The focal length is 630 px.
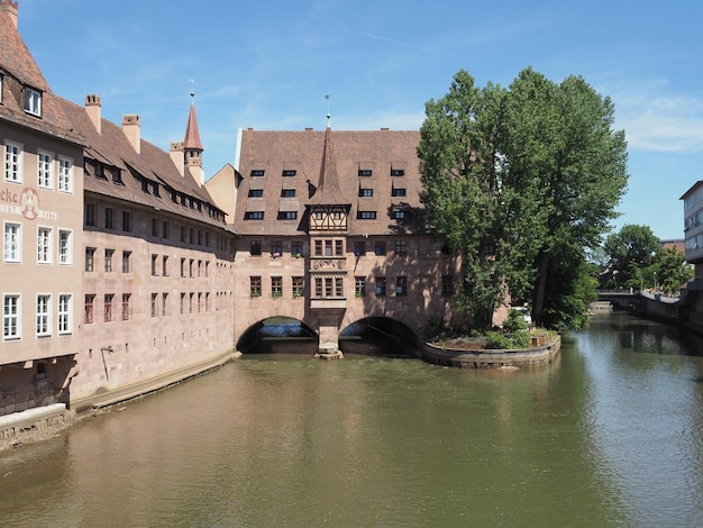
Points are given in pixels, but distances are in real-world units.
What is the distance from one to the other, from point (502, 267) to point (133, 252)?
26.7 m

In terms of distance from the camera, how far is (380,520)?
62.4ft

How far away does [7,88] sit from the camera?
86.7 ft

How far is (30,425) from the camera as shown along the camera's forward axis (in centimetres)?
2717

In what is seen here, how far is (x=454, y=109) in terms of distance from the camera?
5109 cm

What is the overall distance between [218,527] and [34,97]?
20.5 m

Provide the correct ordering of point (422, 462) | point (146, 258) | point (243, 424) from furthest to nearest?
point (146, 258)
point (243, 424)
point (422, 462)

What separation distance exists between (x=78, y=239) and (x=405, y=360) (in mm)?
30434

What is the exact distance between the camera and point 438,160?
165ft

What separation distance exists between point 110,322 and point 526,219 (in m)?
30.3

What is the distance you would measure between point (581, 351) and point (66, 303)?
4665cm

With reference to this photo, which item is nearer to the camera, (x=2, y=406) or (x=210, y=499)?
(x=210, y=499)

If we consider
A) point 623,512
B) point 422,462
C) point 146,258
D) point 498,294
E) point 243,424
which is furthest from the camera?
point 498,294

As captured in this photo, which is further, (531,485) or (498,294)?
(498,294)

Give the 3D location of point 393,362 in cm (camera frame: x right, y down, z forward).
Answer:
(343, 800, 5169)

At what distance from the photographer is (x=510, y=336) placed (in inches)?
1994

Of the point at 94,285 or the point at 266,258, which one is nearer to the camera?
the point at 94,285

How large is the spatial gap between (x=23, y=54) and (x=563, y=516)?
96.1ft

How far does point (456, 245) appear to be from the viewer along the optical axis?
163 feet

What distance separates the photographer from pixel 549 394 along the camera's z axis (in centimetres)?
3772

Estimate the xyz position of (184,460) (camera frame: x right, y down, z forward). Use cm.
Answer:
(-653, 767, 2484)

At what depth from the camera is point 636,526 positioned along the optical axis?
1861 cm

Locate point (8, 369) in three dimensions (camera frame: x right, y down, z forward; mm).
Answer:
(-14364, 4396, 26578)
